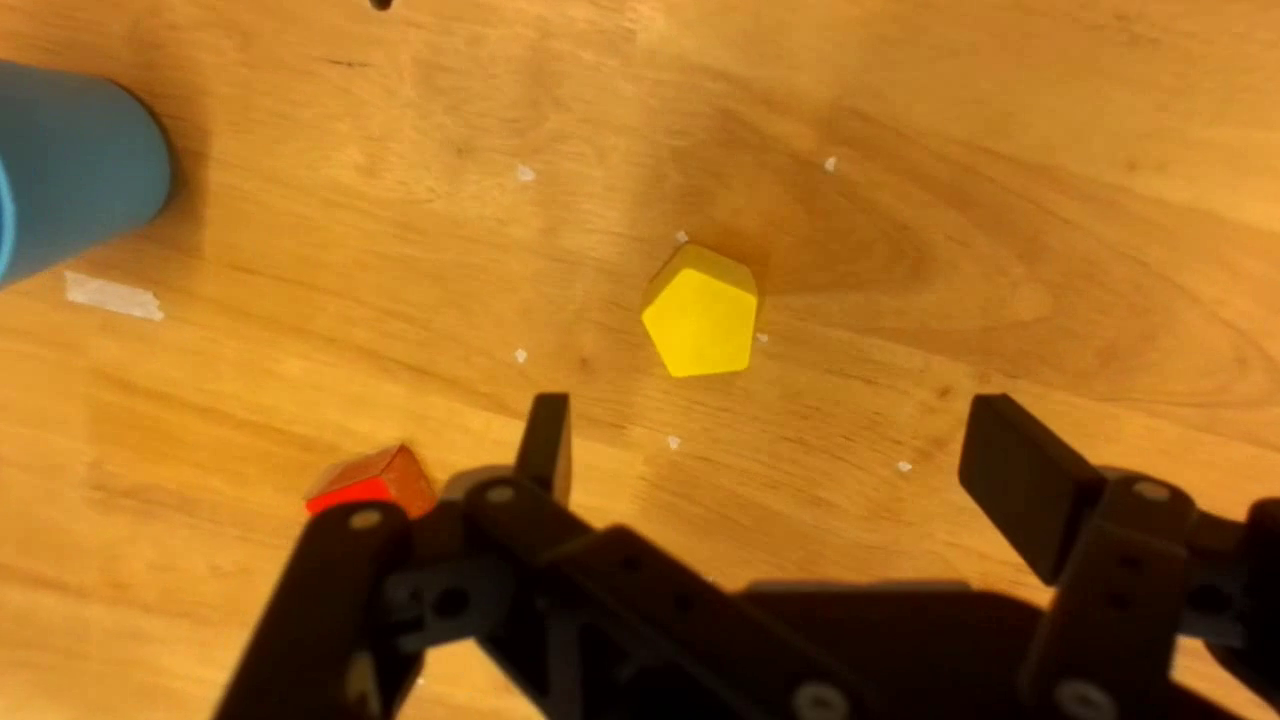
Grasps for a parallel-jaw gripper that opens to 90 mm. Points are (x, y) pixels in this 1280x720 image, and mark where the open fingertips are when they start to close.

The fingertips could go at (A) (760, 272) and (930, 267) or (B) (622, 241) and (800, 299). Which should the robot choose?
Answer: B

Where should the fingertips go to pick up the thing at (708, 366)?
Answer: [[620, 295], [781, 304]]

